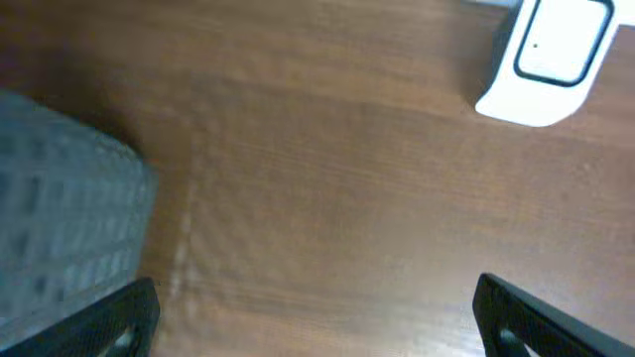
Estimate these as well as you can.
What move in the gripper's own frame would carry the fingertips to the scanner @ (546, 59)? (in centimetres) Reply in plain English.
The fingertips need to go 22.5 centimetres right, 4.0 centimetres up and 26.6 centimetres forward.
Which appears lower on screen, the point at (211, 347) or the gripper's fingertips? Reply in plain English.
The point at (211, 347) is lower in the photo.
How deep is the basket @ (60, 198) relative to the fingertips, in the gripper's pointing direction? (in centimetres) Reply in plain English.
The basket @ (60, 198) is 14.1 centimetres ahead.
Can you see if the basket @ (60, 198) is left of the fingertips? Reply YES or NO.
YES
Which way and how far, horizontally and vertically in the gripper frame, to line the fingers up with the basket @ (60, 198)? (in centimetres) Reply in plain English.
To center the basket @ (60, 198) on the tool axis, the gripper moves 19.7 centimetres left and 4.9 centimetres down.
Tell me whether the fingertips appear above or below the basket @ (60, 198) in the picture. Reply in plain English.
The fingertips appear below the basket @ (60, 198) in the picture.
